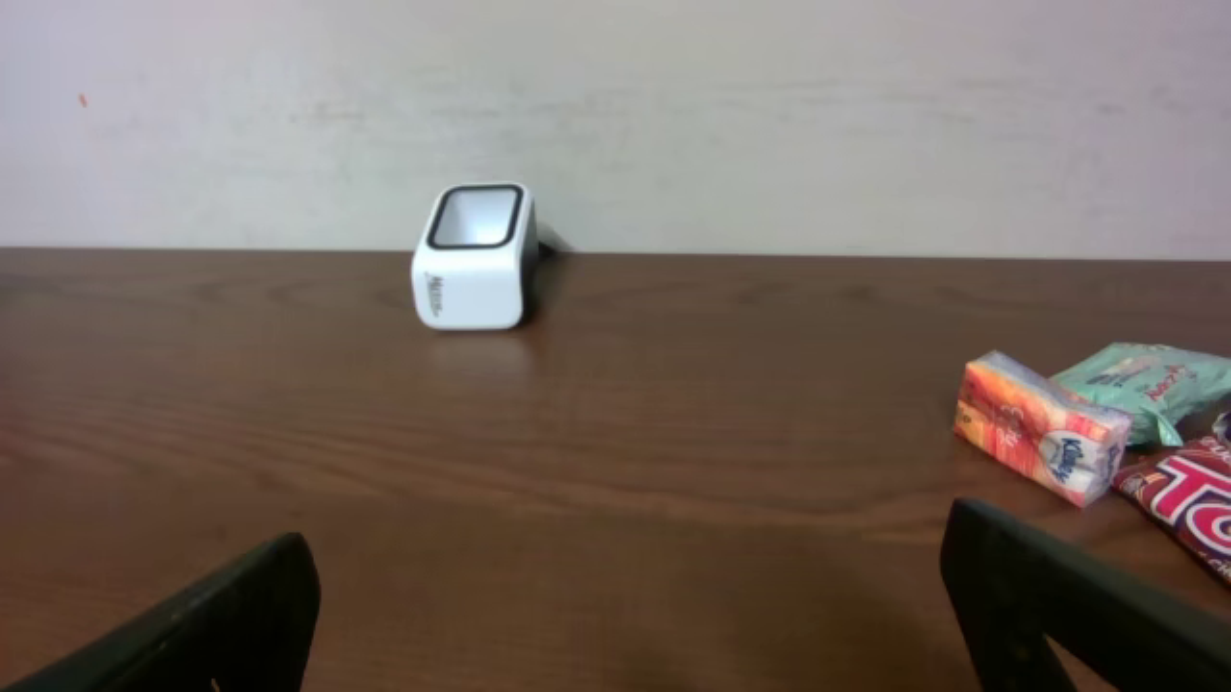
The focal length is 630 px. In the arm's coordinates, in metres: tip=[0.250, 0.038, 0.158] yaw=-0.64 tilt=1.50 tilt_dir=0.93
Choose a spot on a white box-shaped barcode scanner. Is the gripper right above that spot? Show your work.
White box-shaped barcode scanner: pixel (476, 256)
Where the gripper would land: below the image
Gap right in the image: about -0.106 m
Gap up in the image: about 0.370 m
Image right, in the arm's axes = (cos(yaw), sin(yaw)) = (cos(-0.64), sin(-0.64)) = (0.802, -0.597)
Image up, in the arm's axes = (-sin(yaw), cos(yaw)) = (0.597, 0.802)
Move = gap right * image right + gap up * image up = -0.106 * (0.802, -0.597) + 0.370 * (0.597, 0.802) = (0.136, 0.360) m
New position = tip + move = (0.250, 0.038) + (0.136, 0.360) = (0.386, 0.398) m
Length of the move = sqrt(0.136^2 + 0.360^2) = 0.385 m
Lined up (within 0.02 m)? 0.385 >= 0.02, so no
